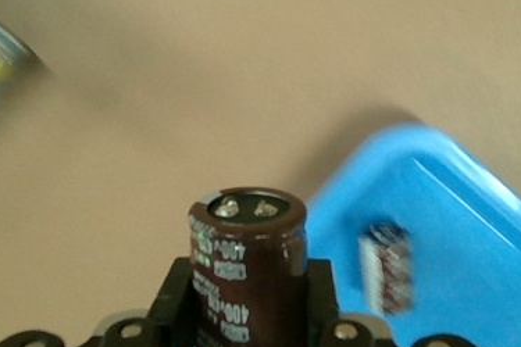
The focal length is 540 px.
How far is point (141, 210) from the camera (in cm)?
34.3
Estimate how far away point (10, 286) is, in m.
0.355
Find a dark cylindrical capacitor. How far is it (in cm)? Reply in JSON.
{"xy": [247, 231], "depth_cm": 12.2}
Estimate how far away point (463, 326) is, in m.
0.344
